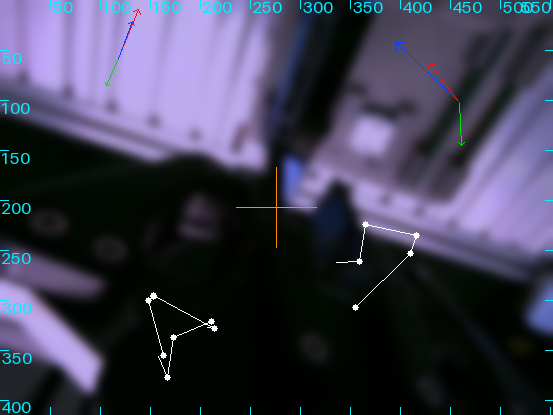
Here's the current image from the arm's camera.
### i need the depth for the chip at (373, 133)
around 29.3 centimetres

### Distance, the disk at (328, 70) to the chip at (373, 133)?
around 16.4 centimetres

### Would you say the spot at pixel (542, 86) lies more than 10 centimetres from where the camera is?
yes

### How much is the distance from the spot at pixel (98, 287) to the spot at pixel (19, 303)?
around 1.7 centimetres

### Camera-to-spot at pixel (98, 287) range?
around 6.4 centimetres

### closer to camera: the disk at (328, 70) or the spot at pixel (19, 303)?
the spot at pixel (19, 303)

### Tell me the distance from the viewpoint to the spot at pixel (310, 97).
around 14.8 centimetres

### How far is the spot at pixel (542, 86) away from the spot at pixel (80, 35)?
around 38.9 centimetres

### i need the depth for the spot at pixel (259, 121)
around 30.3 centimetres

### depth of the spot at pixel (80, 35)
around 28.1 centimetres

